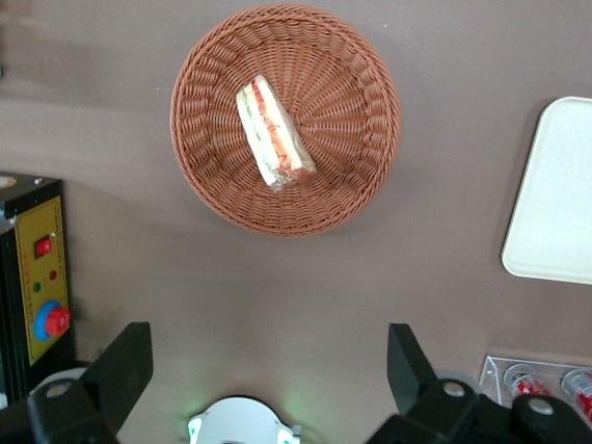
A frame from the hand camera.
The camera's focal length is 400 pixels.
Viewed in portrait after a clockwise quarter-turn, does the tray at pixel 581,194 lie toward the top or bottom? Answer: bottom
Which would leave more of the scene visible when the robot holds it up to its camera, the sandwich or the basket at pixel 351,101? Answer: the sandwich
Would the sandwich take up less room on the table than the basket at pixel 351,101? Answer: yes
